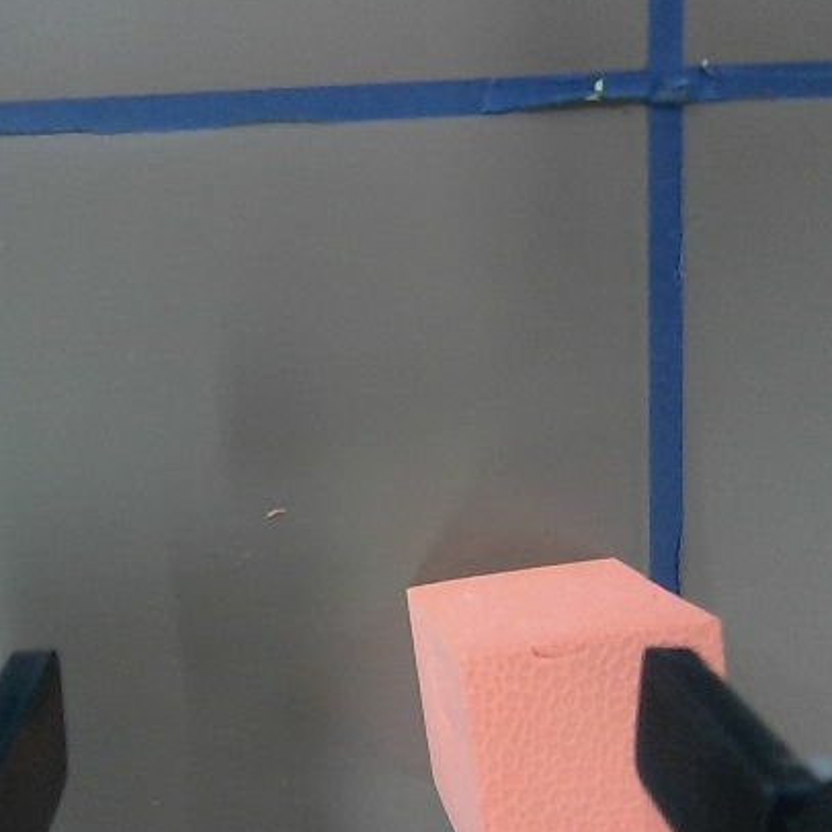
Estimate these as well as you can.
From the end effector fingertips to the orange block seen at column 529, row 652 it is 6.6cm.
